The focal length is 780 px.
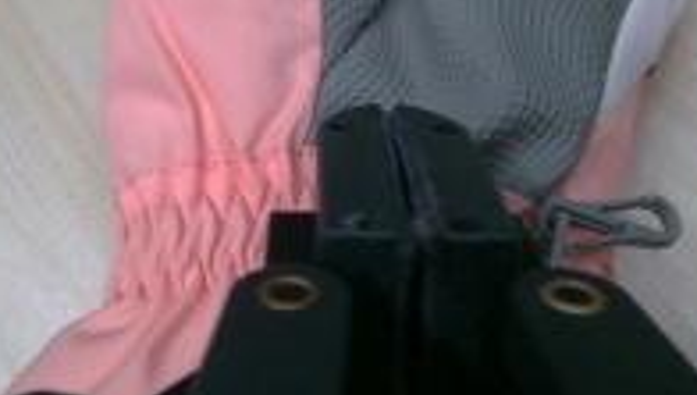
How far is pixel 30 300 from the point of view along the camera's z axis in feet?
0.522

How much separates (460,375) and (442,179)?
0.80 inches

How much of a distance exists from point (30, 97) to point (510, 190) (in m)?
0.123

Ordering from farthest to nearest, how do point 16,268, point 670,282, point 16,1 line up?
point 16,1 > point 16,268 > point 670,282

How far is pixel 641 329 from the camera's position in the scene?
6.8cm

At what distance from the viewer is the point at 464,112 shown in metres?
0.107

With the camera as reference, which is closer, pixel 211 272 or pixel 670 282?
pixel 211 272

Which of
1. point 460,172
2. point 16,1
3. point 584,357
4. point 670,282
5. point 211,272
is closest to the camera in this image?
point 584,357

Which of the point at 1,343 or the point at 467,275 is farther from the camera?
the point at 1,343

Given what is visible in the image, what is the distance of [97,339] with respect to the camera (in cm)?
10.8

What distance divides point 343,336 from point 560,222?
4.7 cm

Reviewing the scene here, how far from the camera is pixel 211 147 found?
11.4 cm

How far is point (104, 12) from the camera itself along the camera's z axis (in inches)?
7.18

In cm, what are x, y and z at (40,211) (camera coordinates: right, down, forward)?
(-6.7, 0.3, 16.6)

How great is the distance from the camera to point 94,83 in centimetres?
17.5

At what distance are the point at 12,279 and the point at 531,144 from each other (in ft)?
0.372

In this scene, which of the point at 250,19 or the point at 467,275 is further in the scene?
the point at 250,19

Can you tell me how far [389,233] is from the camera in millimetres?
78

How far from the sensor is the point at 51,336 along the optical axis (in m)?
0.156

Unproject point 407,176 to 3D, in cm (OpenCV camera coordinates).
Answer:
(0.7, -0.3, 8.9)

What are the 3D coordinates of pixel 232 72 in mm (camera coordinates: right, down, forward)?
(-17, -19, 114)

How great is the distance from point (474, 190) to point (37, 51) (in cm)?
13.7
